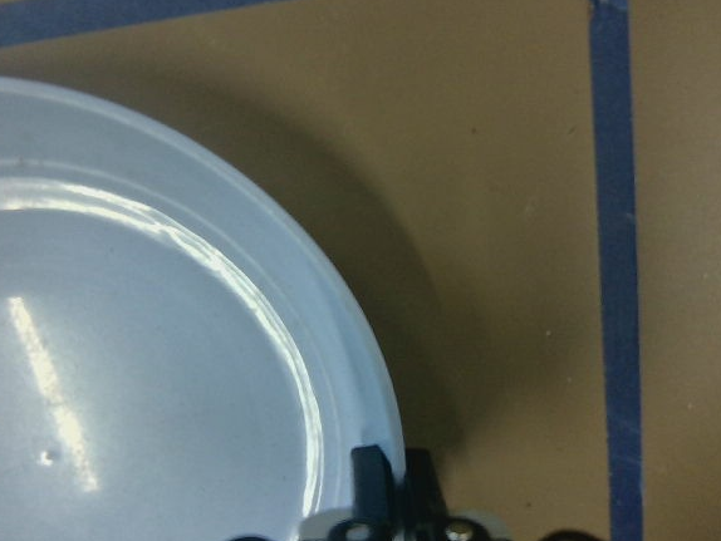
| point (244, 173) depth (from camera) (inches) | 6 |
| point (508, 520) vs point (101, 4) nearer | point (101, 4) |
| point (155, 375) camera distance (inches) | 6 |
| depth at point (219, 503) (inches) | 6 |
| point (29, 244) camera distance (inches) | 6 |
